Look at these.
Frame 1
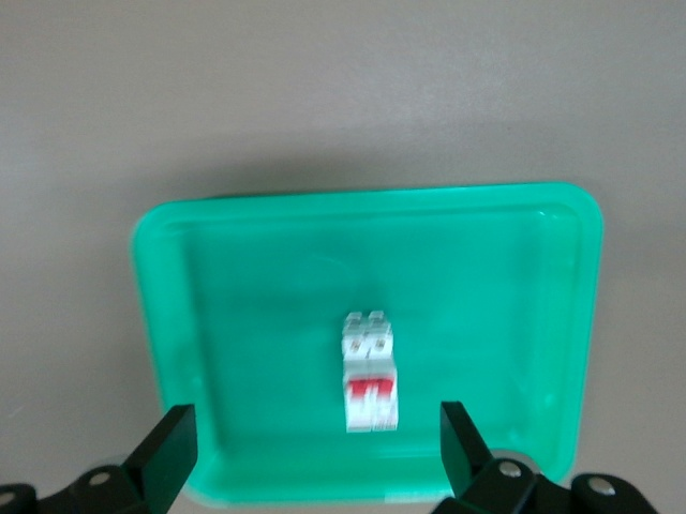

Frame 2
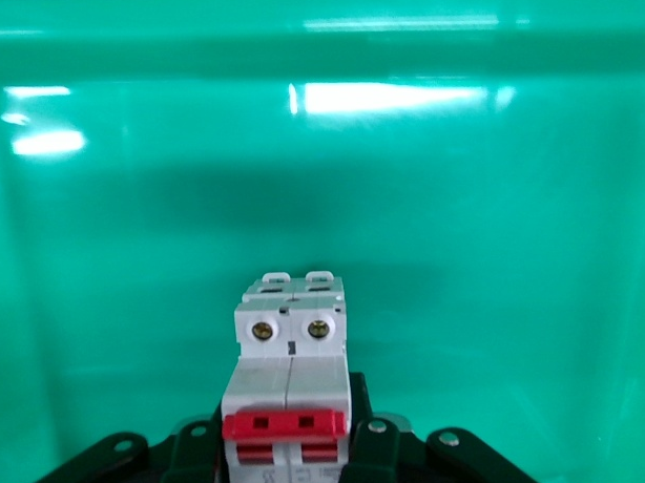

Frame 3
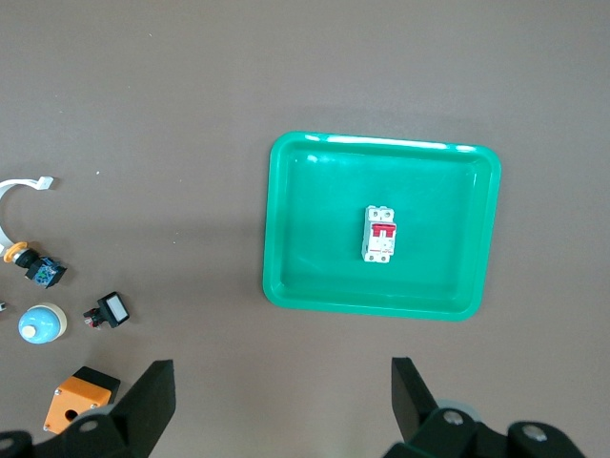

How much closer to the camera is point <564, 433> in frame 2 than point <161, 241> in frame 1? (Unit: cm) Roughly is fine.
10 cm
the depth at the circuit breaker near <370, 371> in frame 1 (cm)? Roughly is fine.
around 28 cm
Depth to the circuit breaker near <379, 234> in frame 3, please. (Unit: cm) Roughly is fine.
around 50 cm
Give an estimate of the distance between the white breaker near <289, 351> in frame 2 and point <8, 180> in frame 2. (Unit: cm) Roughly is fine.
around 15 cm
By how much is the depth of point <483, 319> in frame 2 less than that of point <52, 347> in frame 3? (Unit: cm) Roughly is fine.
43 cm
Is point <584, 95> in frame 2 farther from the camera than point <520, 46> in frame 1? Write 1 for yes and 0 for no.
0
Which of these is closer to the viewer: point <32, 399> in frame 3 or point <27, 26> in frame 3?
point <27, 26> in frame 3
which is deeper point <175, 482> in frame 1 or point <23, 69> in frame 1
point <23, 69> in frame 1
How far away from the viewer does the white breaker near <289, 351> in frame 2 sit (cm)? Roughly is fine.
around 13 cm
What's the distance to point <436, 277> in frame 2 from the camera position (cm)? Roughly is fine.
around 18 cm
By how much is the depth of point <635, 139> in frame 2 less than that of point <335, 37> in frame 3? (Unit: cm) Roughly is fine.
36 cm
